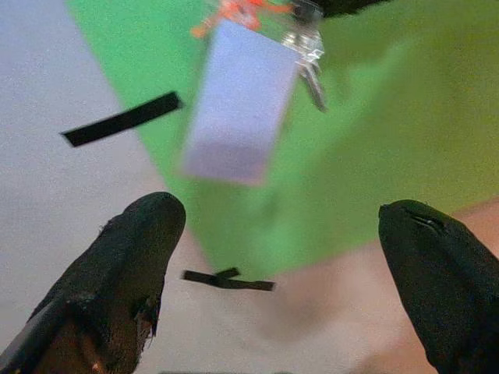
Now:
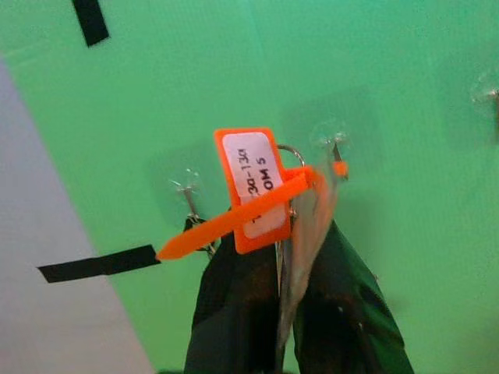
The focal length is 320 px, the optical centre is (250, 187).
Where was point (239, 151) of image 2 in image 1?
out of view
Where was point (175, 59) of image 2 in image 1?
out of view
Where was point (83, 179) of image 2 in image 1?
[104, 36]
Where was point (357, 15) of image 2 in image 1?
out of view
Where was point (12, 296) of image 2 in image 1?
[35, 163]
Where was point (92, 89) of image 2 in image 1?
out of view
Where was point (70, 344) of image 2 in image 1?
[95, 197]
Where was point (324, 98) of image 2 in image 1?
out of view
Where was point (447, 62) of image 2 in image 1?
out of view
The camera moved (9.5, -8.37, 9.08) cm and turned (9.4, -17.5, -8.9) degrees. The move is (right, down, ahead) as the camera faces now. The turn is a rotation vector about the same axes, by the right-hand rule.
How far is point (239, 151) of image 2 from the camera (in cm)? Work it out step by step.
Same point in image 1: out of view, so can't triangulate
Depth: about 8.9 cm
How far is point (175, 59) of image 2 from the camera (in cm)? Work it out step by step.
Same point in image 1: out of view, so can't triangulate
Depth: about 17.5 cm
